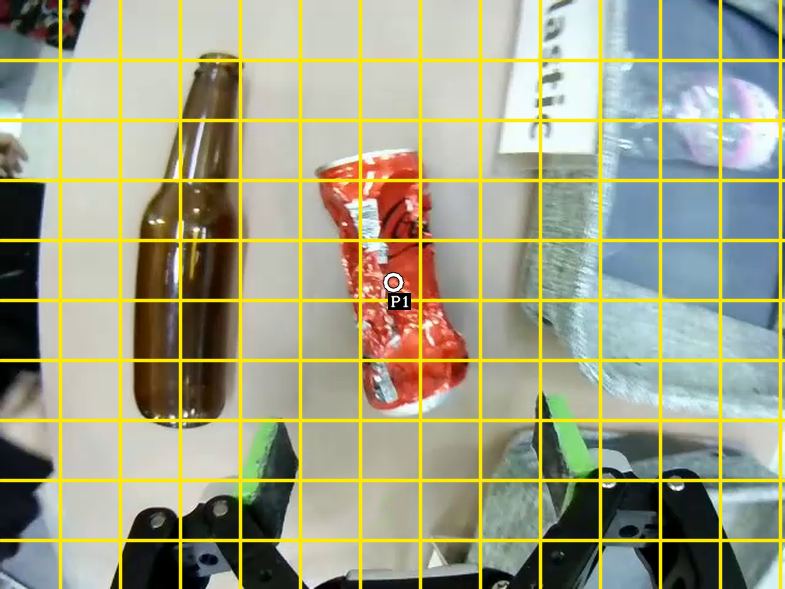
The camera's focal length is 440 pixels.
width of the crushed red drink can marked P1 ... 4.4 cm
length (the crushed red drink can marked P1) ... 12.1 cm
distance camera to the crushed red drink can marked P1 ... 20.5 cm
